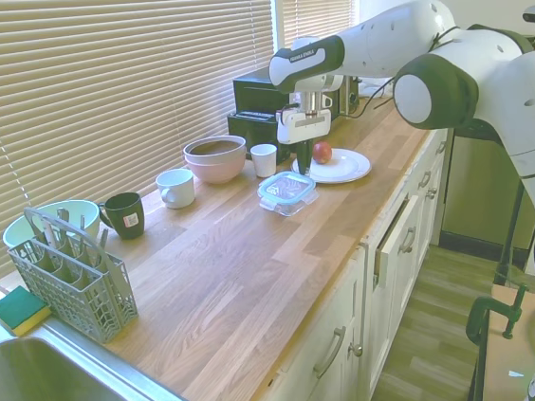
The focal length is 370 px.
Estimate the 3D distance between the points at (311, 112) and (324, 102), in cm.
5.3
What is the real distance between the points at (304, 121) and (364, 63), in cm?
33.4
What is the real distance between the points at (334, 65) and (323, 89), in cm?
18.5
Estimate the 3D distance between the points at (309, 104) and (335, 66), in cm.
26.2
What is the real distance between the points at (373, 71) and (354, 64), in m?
0.035
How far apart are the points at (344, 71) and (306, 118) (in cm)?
28.9
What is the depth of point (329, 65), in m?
0.685
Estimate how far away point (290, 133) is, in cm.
92.7
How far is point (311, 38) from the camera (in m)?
0.901
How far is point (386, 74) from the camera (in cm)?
65.1
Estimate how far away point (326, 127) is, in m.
1.046
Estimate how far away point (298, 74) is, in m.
0.762
